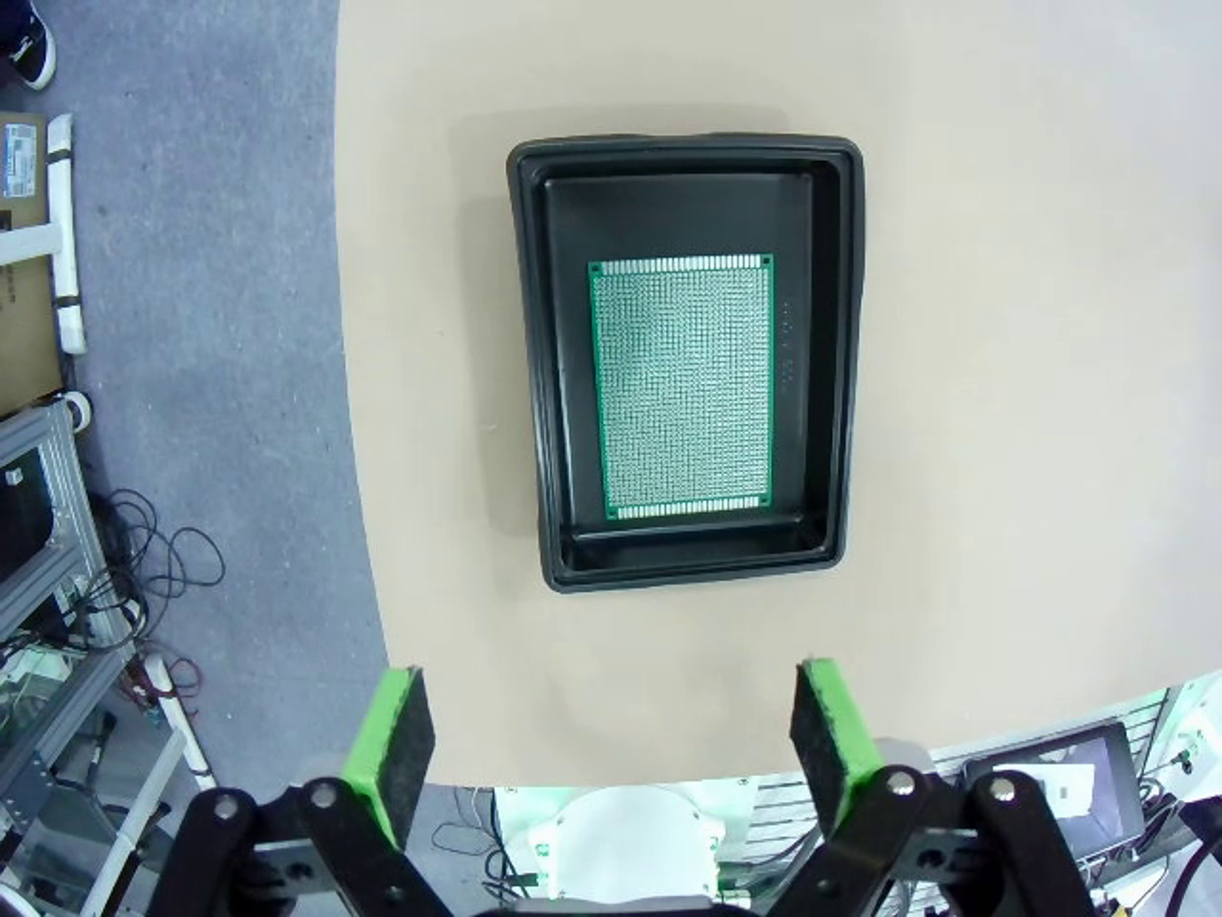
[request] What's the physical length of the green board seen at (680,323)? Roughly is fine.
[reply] 0.12 m.
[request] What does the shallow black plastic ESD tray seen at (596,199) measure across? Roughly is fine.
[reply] 0.13 m.
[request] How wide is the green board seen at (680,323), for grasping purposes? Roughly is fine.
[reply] 0.08 m.
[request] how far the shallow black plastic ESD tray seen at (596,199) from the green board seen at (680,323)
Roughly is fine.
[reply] 0.06 m.
